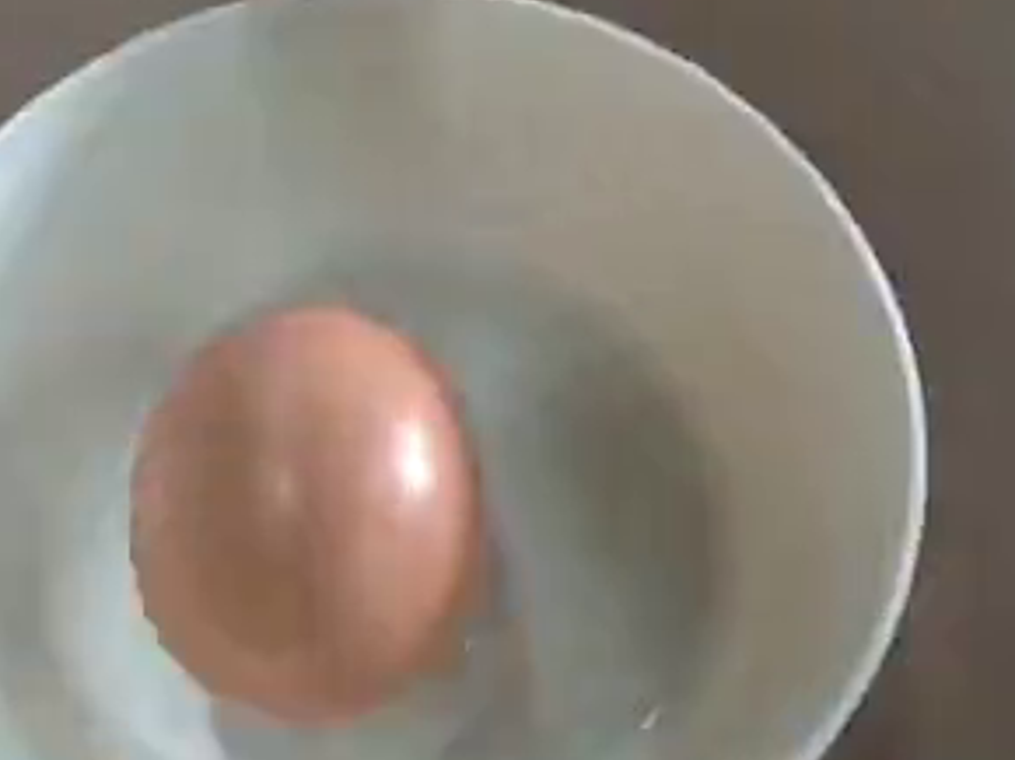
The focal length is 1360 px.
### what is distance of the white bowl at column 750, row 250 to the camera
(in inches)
~6.7 in

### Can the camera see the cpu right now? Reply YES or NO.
NO

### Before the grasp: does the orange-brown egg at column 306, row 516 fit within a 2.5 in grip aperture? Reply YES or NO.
YES

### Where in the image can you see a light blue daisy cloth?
not found

